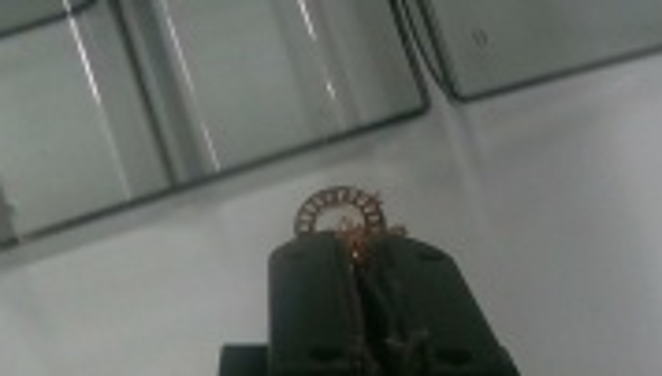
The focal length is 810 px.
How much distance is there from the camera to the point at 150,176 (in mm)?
219

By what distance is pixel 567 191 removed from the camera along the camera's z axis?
0.778ft

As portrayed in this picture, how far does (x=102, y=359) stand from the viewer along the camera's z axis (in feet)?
0.699

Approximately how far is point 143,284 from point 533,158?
116 millimetres

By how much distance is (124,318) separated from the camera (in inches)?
8.47

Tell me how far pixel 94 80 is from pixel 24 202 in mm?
38

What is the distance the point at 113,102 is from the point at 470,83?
0.100 metres

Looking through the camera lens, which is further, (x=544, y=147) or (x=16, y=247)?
(x=544, y=147)

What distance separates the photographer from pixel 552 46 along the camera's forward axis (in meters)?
0.242

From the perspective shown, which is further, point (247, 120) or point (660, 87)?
point (660, 87)

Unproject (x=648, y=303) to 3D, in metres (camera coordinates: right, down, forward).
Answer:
(0.091, 0.034, 0.237)

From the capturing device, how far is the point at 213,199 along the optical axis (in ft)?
0.729

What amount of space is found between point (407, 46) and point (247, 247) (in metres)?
0.072

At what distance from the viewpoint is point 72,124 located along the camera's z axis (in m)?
0.218

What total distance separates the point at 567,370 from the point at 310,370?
174 mm

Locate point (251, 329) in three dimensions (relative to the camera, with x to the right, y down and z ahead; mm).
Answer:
(-22, 39, 219)

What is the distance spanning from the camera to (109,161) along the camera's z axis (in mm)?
218

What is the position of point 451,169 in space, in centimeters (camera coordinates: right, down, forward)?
(3.4, -0.5, 23.3)

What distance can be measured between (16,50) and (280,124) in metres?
0.074

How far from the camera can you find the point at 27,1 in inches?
8.24
